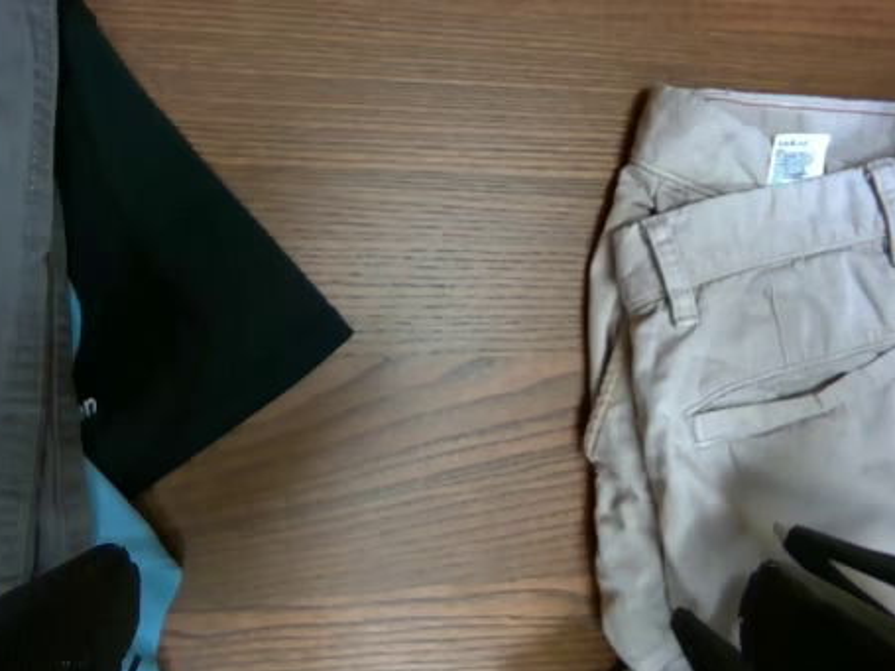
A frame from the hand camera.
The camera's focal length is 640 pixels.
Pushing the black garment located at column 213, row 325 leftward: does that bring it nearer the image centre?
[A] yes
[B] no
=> B
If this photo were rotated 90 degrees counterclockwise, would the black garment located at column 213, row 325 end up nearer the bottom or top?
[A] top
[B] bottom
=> B
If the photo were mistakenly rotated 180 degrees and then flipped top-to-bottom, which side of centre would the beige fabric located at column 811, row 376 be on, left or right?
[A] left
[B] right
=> A
